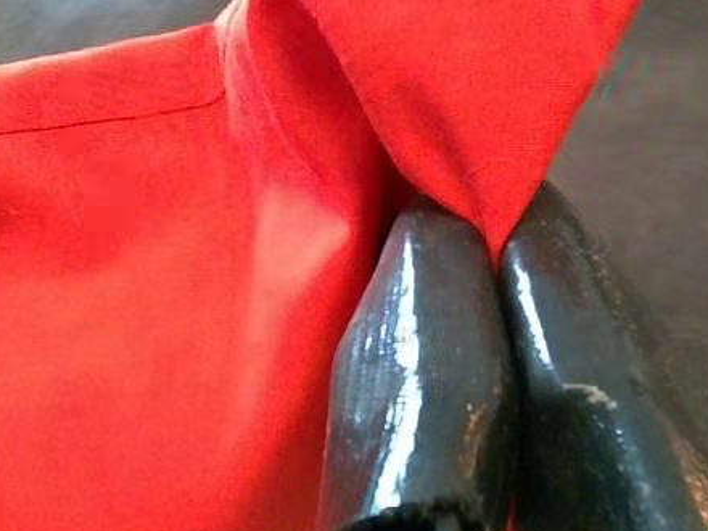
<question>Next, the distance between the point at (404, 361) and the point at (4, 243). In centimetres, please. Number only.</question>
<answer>8.8</answer>
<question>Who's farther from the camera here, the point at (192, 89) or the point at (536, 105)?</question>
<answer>point at (192, 89)</answer>
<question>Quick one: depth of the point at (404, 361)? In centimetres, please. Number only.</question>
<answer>5.8</answer>
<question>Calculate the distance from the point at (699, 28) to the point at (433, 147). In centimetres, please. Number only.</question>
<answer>49.4</answer>
